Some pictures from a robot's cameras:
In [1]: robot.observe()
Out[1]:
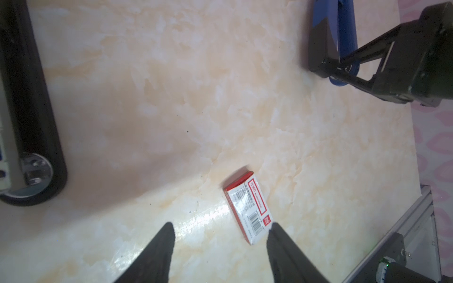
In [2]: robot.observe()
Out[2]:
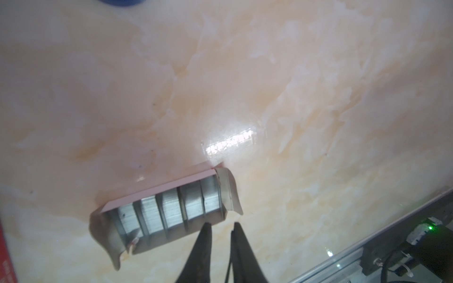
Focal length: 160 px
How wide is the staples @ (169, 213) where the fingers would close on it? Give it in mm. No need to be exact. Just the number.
11

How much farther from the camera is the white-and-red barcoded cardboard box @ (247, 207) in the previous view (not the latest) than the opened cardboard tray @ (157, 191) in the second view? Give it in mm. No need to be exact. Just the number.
78

